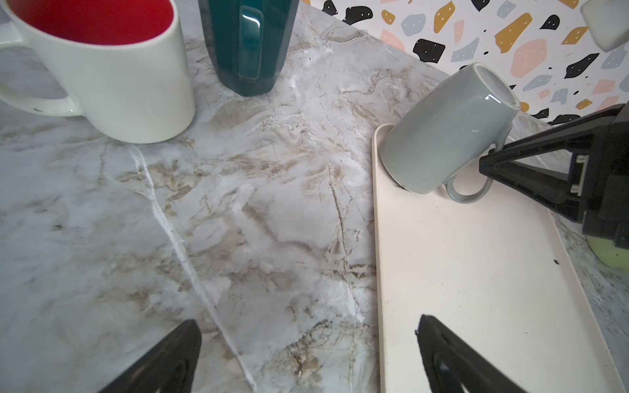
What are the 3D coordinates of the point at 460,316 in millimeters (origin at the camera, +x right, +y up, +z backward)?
(141, -98, -207)

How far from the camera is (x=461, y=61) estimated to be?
414mm

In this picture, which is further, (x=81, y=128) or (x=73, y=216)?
(x=81, y=128)

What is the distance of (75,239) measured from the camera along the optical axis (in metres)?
0.15

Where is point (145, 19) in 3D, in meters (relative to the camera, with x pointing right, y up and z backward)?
(-0.125, 0.132, -0.168)

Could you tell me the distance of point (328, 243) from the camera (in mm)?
201

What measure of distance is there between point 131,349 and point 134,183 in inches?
4.34

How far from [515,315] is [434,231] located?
112 millimetres

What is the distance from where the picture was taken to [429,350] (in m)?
0.09

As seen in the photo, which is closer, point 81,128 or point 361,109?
point 81,128

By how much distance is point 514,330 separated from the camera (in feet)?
0.72

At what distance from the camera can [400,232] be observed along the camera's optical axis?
0.23 metres

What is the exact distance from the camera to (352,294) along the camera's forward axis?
0.19m

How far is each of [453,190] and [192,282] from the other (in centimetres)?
26.7

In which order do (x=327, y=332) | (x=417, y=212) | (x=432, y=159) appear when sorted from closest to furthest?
(x=327, y=332) → (x=432, y=159) → (x=417, y=212)

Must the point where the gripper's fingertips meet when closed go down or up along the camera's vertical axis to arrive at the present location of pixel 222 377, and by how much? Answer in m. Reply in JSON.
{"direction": "down", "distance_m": 0.054}

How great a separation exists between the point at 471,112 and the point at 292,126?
0.535ft

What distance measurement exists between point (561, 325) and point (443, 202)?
0.17m

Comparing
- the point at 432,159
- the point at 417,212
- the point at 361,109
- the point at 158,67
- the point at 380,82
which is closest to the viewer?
the point at 158,67

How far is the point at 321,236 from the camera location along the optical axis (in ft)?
0.66

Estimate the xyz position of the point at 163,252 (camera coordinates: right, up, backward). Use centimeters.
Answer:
(-10.8, -3.3, -16.1)

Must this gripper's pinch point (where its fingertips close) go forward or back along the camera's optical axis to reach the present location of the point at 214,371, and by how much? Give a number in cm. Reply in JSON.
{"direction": "forward", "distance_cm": 4.7}

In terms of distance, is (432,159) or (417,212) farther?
(417,212)

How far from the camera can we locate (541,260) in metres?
0.27

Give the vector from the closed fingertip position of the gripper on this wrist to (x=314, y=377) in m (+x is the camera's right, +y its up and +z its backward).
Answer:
(0.002, -0.064, -0.061)

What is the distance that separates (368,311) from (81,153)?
0.26 metres

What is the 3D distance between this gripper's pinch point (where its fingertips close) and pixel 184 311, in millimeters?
104
